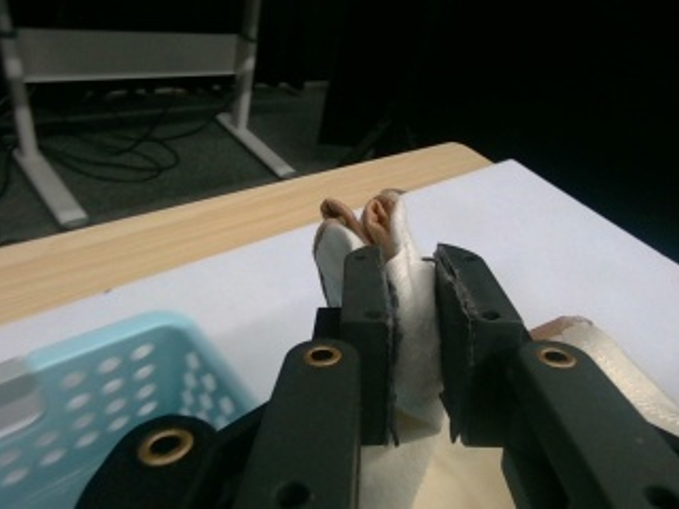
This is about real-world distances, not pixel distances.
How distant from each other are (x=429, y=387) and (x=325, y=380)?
32 mm

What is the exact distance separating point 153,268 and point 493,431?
365mm

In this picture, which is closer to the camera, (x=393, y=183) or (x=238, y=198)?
(x=238, y=198)

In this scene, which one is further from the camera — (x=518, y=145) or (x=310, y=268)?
(x=518, y=145)

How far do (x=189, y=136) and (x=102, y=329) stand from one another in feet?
5.684

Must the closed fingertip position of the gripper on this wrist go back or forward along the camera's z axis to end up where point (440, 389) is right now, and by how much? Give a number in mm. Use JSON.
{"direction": "back", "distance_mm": 25}

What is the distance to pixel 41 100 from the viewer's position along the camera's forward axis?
164.2 cm

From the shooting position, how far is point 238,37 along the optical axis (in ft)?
5.573

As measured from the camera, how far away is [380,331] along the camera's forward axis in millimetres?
75

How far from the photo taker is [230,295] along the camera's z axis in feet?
1.197

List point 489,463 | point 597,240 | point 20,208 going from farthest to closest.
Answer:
point 20,208 → point 597,240 → point 489,463

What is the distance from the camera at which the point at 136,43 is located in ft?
4.845

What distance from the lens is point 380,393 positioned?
7.7 cm

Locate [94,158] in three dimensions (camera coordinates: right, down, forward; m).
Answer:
(-0.808, -0.320, 1.573)

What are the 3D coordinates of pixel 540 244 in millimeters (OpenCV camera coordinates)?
(238, -11, 532)

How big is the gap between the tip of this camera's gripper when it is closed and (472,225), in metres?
0.440

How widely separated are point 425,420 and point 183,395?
0.642 ft

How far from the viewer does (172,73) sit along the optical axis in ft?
5.325

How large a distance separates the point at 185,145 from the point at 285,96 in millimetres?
714

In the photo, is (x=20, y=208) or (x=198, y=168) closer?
(x=20, y=208)

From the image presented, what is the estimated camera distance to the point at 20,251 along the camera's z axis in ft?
1.234

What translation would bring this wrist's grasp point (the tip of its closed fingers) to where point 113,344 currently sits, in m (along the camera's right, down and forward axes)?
(-0.119, 0.033, 0.103)

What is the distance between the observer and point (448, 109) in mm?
1472

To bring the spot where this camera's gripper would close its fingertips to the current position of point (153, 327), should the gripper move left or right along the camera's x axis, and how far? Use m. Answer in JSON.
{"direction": "left", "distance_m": 0.105}

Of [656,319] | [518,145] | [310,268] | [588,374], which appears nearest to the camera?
[588,374]

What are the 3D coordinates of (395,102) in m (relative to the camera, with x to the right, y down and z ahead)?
(0.203, -0.542, 1.637)

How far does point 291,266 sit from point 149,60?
4.667ft
